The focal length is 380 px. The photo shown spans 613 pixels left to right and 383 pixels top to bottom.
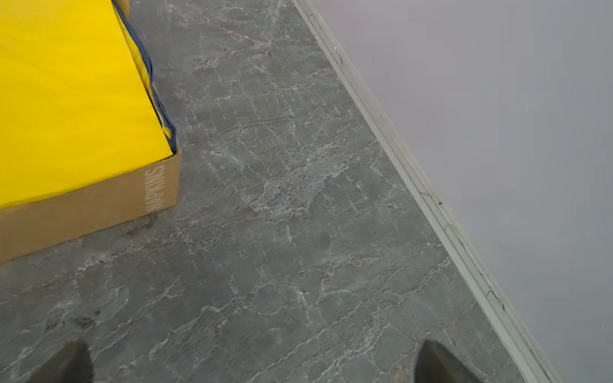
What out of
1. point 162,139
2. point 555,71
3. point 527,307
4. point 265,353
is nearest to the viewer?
point 162,139

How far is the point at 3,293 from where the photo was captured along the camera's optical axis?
0.202 meters

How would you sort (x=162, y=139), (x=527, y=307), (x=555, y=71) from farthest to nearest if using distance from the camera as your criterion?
(x=527, y=307)
(x=555, y=71)
(x=162, y=139)

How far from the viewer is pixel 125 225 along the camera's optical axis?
24.4cm

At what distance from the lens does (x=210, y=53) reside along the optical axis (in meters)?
0.347

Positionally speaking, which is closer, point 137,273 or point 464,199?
point 137,273

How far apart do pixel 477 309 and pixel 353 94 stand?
7.99 inches

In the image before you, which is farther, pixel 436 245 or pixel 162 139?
pixel 436 245

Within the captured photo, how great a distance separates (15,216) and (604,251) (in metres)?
0.371

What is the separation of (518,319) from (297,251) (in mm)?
213

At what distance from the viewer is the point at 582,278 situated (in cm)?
31.2

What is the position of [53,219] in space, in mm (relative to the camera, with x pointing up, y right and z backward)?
(-15, -146, -201)

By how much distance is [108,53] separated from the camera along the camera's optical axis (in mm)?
246

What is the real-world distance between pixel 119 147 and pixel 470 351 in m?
0.265

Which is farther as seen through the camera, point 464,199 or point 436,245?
point 464,199

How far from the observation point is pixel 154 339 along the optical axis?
0.221 metres

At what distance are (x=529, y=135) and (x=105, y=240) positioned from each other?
0.313m

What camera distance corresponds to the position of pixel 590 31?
0.264 m

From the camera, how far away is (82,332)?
208 millimetres

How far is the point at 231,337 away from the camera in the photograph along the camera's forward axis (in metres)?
0.237

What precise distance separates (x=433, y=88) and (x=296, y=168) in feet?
0.504

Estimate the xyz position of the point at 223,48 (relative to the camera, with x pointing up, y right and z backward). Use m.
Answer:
(0.135, -0.084, -0.357)

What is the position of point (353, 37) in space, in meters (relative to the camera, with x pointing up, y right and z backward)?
(0.170, 0.051, -0.440)
